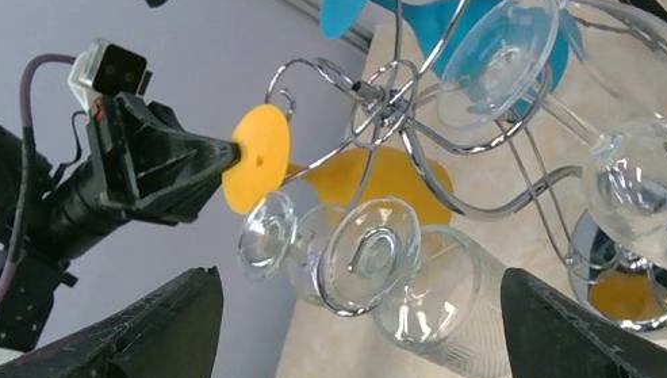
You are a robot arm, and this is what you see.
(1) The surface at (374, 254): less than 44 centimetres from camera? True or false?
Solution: True.
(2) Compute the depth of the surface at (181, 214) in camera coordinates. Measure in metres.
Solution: 0.458 metres.
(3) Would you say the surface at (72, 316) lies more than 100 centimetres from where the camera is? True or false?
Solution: False.
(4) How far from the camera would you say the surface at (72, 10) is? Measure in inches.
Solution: 33.3 inches.
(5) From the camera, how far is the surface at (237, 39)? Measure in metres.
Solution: 0.983 metres.
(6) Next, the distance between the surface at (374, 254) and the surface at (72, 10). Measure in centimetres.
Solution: 73.8 centimetres.
